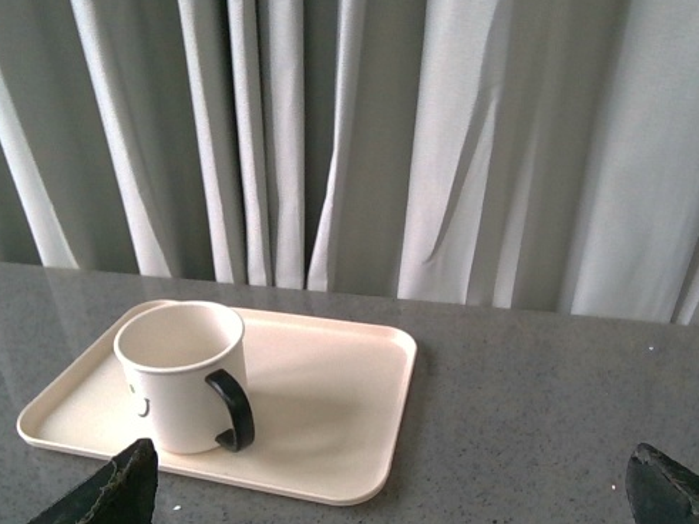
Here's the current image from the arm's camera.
How far in the gripper's pointing direction does the mug lie beyond the fingertips (mm)?
About 309 mm

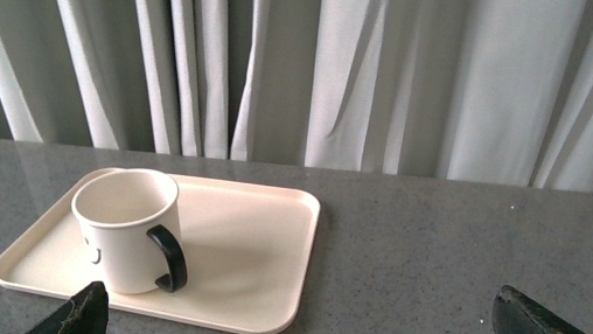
How far in the gripper's pointing direction does the mug lie beyond the fingertips (mm)?
About 309 mm

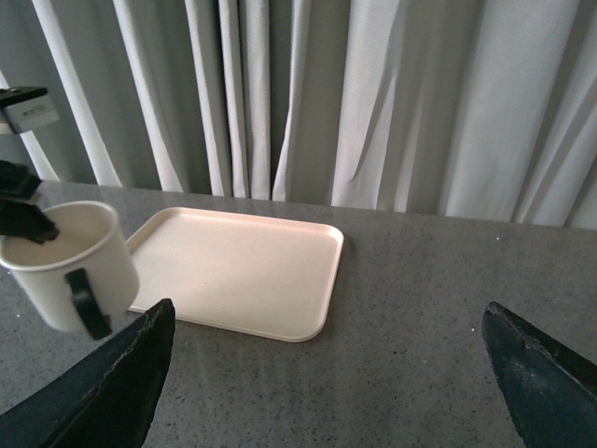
How far in the gripper's pointing direction does the mug lie beyond the fingertips (mm)?
About 147 mm

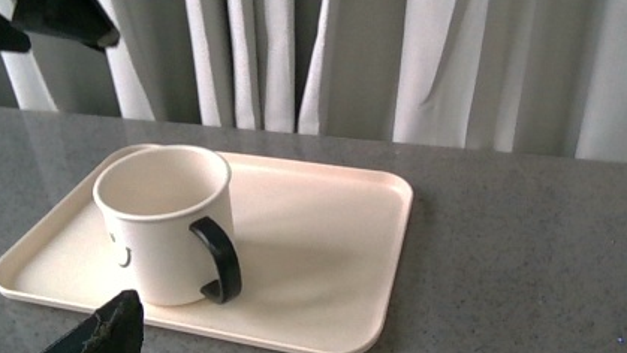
How far in the gripper's pointing direction does the mug lie beyond the fingertips (mm)?
About 312 mm

